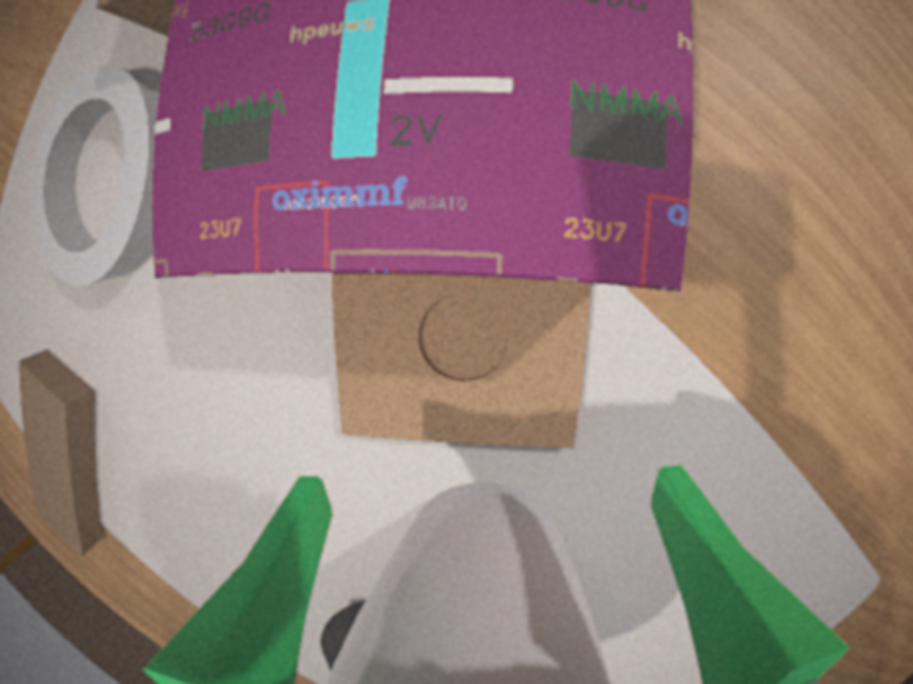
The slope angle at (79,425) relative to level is 90 degrees.
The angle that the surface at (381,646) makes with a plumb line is 3 degrees.
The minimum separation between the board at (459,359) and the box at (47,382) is 0.175 m.
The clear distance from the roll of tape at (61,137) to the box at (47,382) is 0.070 m.
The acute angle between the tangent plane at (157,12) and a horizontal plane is 90 degrees.
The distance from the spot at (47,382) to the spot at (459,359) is 0.249 m.
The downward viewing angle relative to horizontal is 74 degrees.
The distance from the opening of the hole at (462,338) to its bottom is 0.003 m.
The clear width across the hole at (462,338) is 0.034 m.
